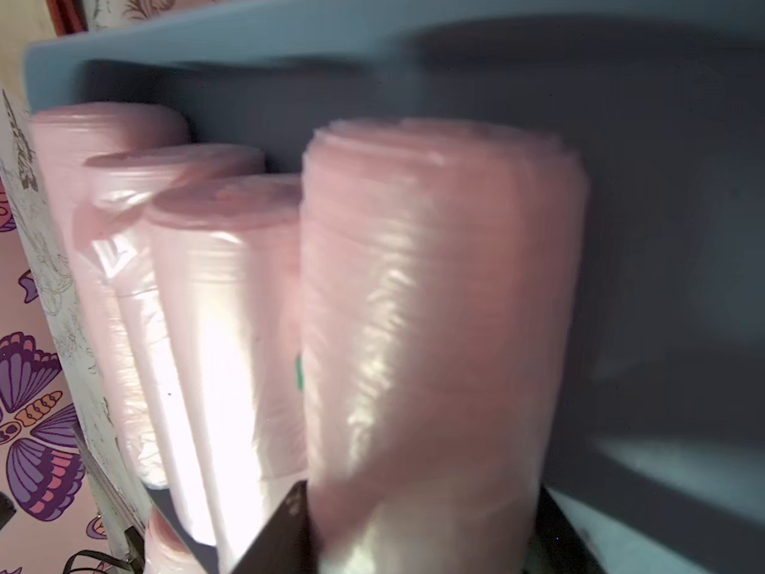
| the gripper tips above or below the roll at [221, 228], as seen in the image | below |
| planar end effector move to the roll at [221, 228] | left by 3.8 cm and up by 5.8 cm |
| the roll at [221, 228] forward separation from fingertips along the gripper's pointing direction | 1.2 cm |
